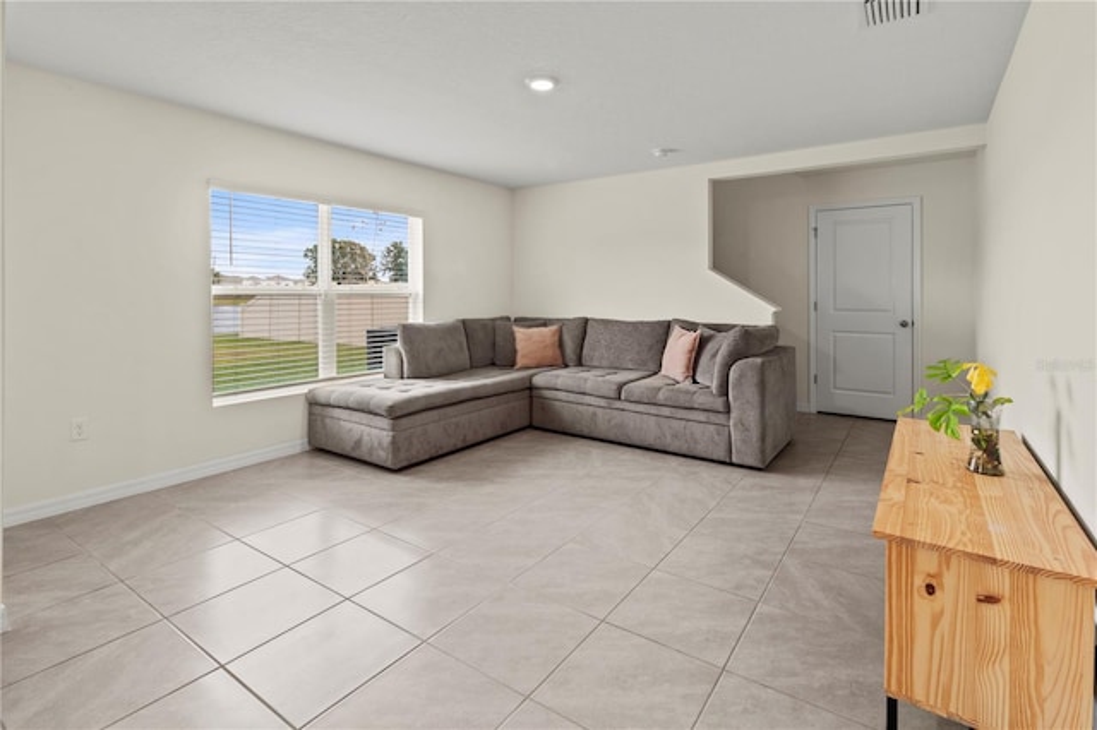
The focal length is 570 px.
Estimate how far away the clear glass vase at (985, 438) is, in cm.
172.6
